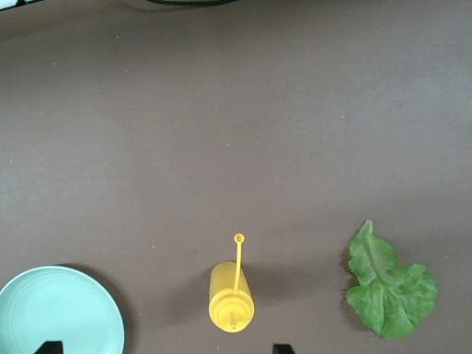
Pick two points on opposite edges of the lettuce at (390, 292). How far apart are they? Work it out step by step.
True size ~ 14.0 cm
Opposite edges: (349, 256), (422, 319)
Size in pixels = sqrt((422 - 349)**2 + (319 - 256)**2) = 96 px
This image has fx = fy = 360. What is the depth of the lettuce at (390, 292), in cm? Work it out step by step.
Distance = focal length * true size / size in pixels = 360 * 14.0 / 96 = 52.5 cm
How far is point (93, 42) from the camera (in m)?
0.490
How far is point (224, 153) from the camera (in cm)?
49.7
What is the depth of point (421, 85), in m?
0.475
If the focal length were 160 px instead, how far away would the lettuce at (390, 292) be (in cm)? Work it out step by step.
Distance = focal length * true size / size in pixels = 160 * 14.0 / 96 = 23.3 cm
